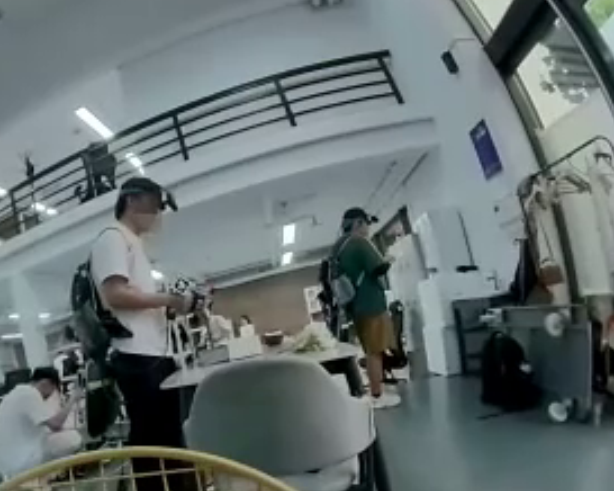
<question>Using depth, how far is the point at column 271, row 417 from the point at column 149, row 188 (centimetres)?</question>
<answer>About 139.7 cm, straight-line.</answer>
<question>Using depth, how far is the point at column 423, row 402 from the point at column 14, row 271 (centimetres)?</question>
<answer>About 495.3 cm, straight-line.</answer>
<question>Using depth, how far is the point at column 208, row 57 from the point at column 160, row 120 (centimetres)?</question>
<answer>About 118.5 cm, straight-line.</answer>
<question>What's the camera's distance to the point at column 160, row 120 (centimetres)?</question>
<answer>Around 412.0 cm.</answer>
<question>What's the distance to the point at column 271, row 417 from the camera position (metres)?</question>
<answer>It's about 0.631 m away.</answer>
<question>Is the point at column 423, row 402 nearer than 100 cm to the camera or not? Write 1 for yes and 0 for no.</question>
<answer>0</answer>
